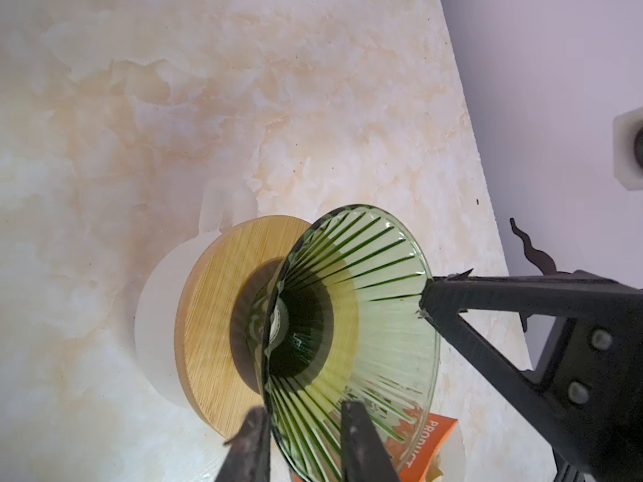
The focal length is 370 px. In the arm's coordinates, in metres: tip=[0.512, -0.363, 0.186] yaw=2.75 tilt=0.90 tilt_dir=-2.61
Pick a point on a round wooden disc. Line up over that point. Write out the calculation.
Round wooden disc: pixel (243, 256)
Going straight down, the gripper lands at: (192, 384)
Gap right in the image ≈ 0.020 m
Gap up in the image ≈ 0.048 m
Image right, in the arm's axes = (cos(yaw), sin(yaw)) = (cos(2.75), sin(2.75)) = (-0.924, 0.382)
Image up, in the arm's axes = (-sin(yaw), cos(yaw)) = (-0.382, -0.924)
Move = gap right * image right + gap up * image up = 0.020 * (-0.924, 0.382) + 0.048 * (-0.382, -0.924) = (-0.037, -0.037) m
Target = tip + move = (0.512, -0.363) + (-0.037, -0.037) = (0.475, -0.400) m
Length of the move = sqrt((-0.037)^2 + (-0.037)^2) = 0.052 m
Lined up before moving (within 0.02 m)? 0.052 >= 0.02, so no
